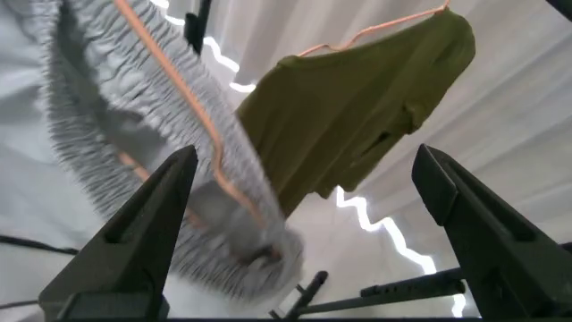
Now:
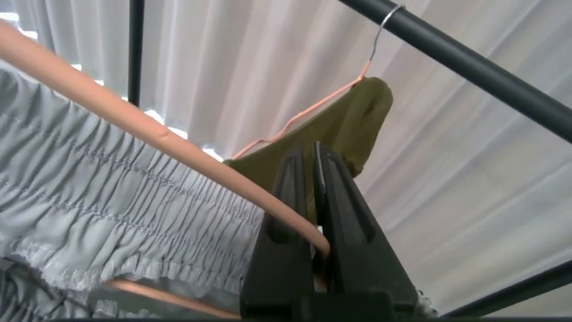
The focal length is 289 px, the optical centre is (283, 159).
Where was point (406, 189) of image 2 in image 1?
[452, 155]
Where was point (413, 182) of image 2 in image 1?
[462, 149]
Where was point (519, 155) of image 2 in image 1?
out of view
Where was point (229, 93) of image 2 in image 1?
[289, 28]
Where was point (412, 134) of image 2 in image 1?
[475, 98]
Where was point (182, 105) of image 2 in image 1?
[240, 35]
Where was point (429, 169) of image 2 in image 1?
[483, 138]
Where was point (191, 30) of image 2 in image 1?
out of view
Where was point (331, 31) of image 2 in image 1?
out of view
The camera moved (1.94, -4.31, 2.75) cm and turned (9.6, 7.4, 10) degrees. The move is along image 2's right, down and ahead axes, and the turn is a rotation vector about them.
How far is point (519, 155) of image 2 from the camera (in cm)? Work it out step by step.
Match in image 1: out of view, so can't triangulate
Depth ≈ 85.7 cm
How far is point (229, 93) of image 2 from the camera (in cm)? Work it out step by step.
Match in image 1: (289, 28)
Lens distortion: small
Without the rotation = (289, 28) rotated by (-9.6, -7.4, -10) degrees = (235, 86)
Shift in y = 86 - 93 = -7 px, too small to triangulate
Depth ≈ 128.5 cm
